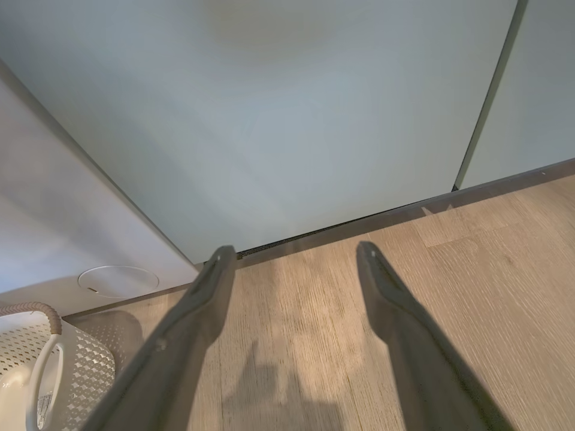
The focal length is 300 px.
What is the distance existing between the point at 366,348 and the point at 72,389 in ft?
1.28

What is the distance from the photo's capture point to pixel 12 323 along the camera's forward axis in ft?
1.38

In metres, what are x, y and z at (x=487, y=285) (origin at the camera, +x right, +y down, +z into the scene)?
(0.309, 0.109, 0.436)

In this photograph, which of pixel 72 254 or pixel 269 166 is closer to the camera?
pixel 269 166

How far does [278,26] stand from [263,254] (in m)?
0.39

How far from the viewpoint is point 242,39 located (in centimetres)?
22.2

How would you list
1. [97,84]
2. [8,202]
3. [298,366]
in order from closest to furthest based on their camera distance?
[97,84]
[8,202]
[298,366]

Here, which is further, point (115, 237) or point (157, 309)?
point (157, 309)

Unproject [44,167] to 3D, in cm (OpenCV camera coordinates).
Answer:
(-22.9, -4.5, 27.6)

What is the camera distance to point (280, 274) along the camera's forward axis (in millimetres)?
517

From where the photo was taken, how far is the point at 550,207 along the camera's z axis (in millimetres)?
486

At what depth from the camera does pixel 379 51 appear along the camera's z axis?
24.8cm

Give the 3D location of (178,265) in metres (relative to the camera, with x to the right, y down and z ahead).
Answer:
(-0.169, 0.078, 0.458)

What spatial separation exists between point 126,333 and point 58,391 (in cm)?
17.5

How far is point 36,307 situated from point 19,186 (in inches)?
8.03

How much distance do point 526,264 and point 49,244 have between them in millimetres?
678

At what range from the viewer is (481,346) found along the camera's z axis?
0.39 metres

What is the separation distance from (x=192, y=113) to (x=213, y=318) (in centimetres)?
22.4

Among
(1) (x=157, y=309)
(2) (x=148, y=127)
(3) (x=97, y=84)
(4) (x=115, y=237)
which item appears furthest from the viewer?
(1) (x=157, y=309)

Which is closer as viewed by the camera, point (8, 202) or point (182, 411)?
point (182, 411)

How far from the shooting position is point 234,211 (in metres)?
0.38

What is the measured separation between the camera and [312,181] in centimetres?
36.1

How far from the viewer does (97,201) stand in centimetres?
32.2
